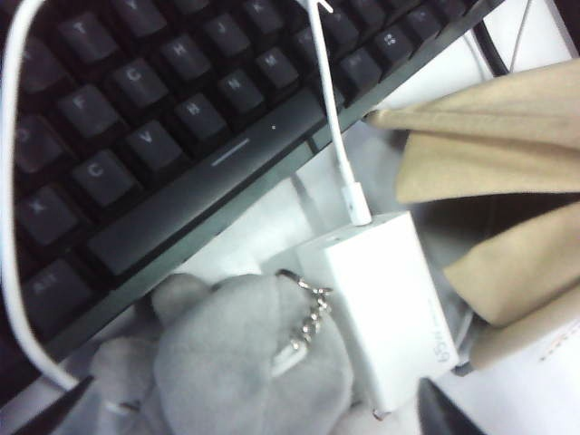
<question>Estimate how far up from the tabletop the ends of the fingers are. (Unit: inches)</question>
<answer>2.9 inches</answer>
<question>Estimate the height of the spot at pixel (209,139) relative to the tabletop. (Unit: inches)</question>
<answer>1.3 inches</answer>
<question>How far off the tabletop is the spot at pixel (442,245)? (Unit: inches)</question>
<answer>0.0 inches</answer>
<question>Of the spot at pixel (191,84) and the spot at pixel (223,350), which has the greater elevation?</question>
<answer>The spot at pixel (223,350)</answer>
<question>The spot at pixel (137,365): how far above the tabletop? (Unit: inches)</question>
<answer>0.7 inches</answer>
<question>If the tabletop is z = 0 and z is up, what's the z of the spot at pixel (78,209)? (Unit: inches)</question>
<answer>1.3 inches</answer>
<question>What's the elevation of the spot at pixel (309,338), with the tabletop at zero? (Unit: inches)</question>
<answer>2.5 inches</answer>
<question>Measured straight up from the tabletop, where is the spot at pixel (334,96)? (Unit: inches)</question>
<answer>1.2 inches</answer>
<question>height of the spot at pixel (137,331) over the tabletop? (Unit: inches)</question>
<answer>0.0 inches</answer>
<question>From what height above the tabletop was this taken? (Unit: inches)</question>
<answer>6.7 inches</answer>
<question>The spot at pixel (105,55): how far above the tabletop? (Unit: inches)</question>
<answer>1.5 inches</answer>
